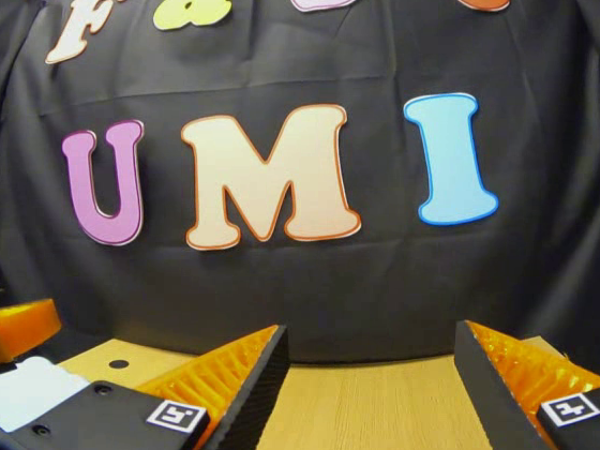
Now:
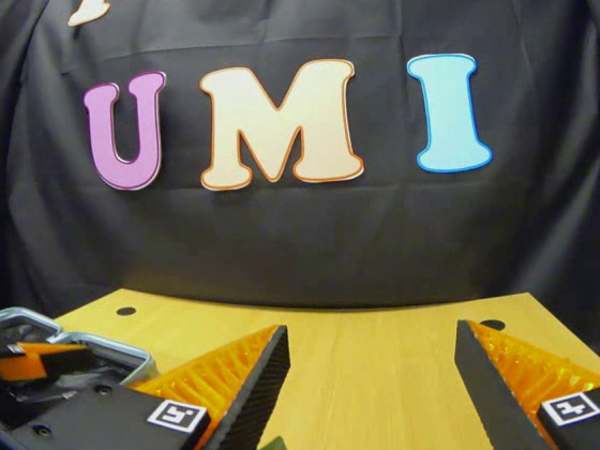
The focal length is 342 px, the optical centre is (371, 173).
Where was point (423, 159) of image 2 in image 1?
[425, 211]
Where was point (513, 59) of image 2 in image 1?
[516, 95]
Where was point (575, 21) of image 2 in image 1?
[577, 49]
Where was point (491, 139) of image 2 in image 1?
[496, 186]
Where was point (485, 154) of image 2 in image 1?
[491, 203]
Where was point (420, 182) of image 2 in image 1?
[423, 236]
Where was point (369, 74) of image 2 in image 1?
[362, 119]
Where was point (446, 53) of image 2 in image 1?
[444, 92]
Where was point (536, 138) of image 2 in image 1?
[543, 181]
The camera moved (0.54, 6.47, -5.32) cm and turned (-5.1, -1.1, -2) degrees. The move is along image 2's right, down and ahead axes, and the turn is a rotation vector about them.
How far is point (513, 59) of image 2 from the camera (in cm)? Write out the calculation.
Same point in image 1: (516, 95)
Lens distortion: too large to triangulate
Depth ≈ 75.8 cm
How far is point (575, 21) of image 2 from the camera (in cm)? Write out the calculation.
Same point in image 1: (577, 49)
Lens distortion: too large to triangulate
Depth ≈ 77.1 cm
